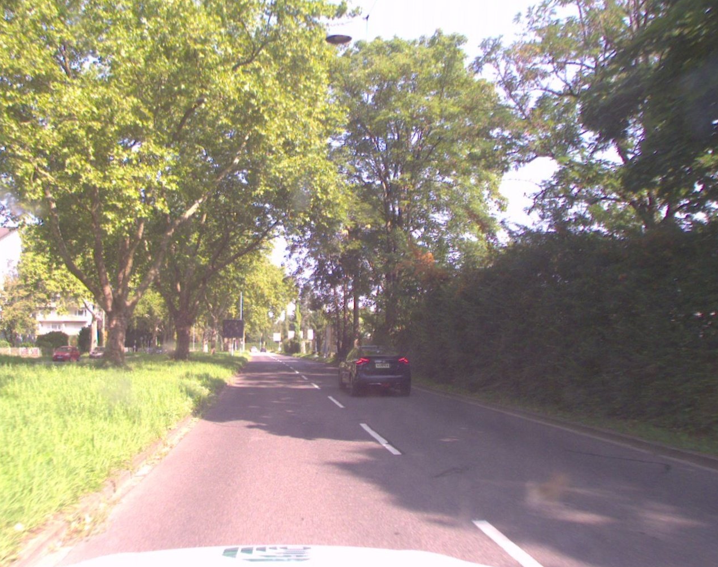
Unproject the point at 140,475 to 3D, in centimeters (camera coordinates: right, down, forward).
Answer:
(-269, 232, 616)

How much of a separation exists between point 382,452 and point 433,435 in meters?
1.69

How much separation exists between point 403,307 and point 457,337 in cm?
959

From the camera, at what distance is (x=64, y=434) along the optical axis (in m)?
6.41

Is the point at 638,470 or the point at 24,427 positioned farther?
the point at 638,470

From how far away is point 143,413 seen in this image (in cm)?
804

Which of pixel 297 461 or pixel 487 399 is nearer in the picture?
pixel 297 461

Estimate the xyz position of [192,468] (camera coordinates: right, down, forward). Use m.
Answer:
(-2.20, 2.39, 6.73)

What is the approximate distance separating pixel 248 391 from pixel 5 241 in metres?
56.4

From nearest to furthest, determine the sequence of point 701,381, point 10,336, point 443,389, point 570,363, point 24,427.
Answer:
point 24,427 → point 701,381 → point 570,363 → point 443,389 → point 10,336

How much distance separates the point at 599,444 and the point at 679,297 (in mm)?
2478

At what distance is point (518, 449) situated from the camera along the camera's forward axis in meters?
8.54

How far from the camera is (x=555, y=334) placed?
11.5 meters

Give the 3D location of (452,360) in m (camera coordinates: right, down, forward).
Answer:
(2.75, 2.43, 17.72)

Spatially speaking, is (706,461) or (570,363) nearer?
(706,461)

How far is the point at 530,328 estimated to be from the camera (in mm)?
13087

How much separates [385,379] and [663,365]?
760cm

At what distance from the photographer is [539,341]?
1308 cm

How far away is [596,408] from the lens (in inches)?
430

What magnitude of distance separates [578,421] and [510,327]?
3.35 m

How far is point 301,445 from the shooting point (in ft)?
27.9

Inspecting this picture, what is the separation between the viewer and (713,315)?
878 cm

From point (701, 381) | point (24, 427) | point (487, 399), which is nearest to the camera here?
point (24, 427)
